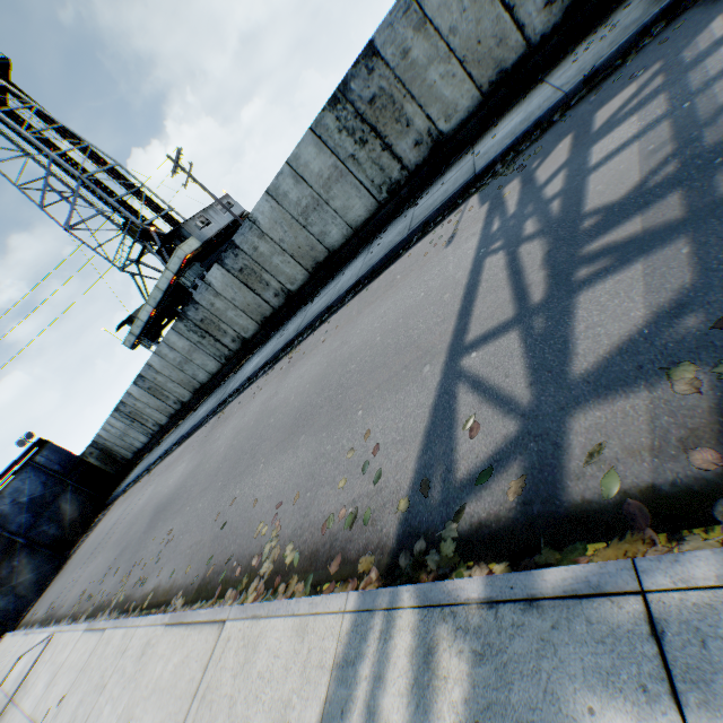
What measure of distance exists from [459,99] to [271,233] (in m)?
6.87

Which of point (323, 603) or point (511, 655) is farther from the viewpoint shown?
point (323, 603)

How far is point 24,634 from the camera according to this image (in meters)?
14.2

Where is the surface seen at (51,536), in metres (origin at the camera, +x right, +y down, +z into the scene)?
(-20.00, 11.26, 23.31)

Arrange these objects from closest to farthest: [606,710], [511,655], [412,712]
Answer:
1. [606,710]
2. [511,655]
3. [412,712]

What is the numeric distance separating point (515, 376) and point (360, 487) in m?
1.87

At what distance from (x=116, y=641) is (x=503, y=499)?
676 cm

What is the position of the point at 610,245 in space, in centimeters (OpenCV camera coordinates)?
(221, -103, 320)

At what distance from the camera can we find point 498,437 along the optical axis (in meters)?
2.76

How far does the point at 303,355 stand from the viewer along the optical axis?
376 inches

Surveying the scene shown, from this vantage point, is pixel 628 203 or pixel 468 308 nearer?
pixel 628 203

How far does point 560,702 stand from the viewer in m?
1.41

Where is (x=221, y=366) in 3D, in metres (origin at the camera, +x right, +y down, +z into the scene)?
(-6.84, 0.25, 17.73)

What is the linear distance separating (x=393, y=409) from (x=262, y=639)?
8.04ft

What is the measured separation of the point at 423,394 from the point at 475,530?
1.72 m

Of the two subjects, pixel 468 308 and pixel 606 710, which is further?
pixel 468 308

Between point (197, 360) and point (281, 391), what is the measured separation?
1098 centimetres

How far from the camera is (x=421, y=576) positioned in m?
2.47

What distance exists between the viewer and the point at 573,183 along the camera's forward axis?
14.6 ft

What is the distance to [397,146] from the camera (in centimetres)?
999

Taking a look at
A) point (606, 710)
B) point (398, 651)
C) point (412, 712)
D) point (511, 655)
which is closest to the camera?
point (606, 710)

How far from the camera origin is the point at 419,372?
4320 millimetres

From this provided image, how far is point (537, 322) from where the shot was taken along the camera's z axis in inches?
129
